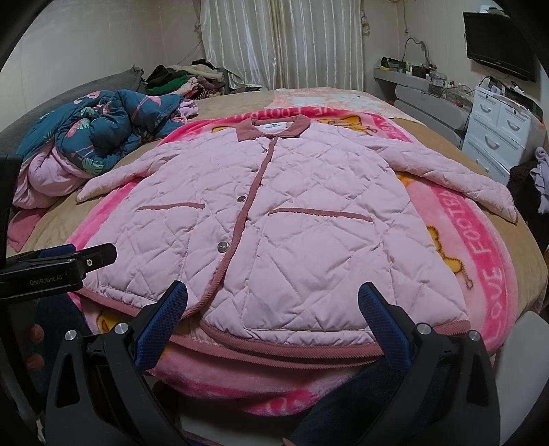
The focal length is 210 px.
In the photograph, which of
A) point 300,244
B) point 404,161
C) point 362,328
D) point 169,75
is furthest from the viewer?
point 169,75

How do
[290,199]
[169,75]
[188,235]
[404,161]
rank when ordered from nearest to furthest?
[188,235] → [290,199] → [404,161] → [169,75]

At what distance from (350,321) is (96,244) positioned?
383 millimetres

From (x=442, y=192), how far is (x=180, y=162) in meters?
0.606

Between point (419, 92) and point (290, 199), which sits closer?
point (290, 199)

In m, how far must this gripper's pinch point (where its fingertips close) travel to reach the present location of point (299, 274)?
0.074

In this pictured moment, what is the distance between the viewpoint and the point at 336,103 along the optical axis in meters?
0.982

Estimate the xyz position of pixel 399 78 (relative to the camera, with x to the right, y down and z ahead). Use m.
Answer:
(1.413, -1.636, 1.583)

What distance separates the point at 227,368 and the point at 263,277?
10.9cm

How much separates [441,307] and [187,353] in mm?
268

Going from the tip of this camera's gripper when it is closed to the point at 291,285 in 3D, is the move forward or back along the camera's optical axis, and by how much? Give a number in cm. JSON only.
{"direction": "forward", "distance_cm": 6.2}

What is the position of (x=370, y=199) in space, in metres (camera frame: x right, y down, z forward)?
(0.148, -0.040, 0.293)

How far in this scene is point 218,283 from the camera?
0.207 metres

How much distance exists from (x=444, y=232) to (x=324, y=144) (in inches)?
13.01

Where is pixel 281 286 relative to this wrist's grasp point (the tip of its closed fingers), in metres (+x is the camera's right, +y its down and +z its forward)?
(0.007, 0.021, 0.063)

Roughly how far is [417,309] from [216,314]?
0.193 m

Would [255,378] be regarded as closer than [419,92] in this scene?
Yes

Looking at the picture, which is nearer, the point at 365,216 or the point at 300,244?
the point at 300,244

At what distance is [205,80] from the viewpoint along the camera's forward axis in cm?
188.6

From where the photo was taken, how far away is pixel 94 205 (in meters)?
0.483

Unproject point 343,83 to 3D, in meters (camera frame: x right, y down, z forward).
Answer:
(0.971, -1.937, 2.290)

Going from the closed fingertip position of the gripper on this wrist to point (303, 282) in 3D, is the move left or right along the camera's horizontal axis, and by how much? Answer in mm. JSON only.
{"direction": "right", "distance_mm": 28}

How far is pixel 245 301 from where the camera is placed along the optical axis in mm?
189

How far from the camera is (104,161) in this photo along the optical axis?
26.14 inches

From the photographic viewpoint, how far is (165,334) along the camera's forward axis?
0.079m

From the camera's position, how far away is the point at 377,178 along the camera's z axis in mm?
337

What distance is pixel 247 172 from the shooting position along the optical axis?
0.394 meters
